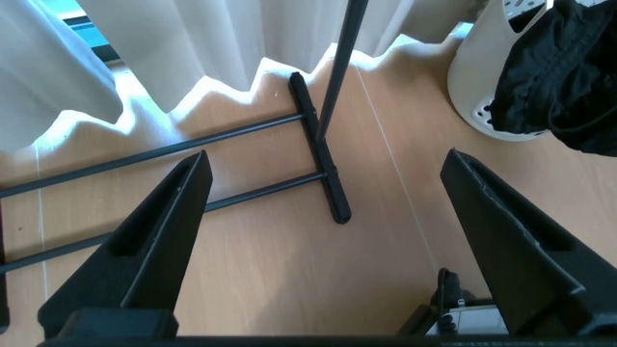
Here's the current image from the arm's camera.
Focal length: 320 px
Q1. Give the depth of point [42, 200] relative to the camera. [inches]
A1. It's roughly 28.2 in from the lens.

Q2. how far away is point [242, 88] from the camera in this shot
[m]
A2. I'd say 0.793 m.

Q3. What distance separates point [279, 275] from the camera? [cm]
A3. The camera is 70.8 cm from point [279, 275].

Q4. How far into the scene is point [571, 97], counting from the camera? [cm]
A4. Somewhere near 53.4 cm.

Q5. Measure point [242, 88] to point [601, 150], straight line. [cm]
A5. Straight line: 79.0 cm.

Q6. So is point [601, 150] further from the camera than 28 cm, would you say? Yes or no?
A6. yes

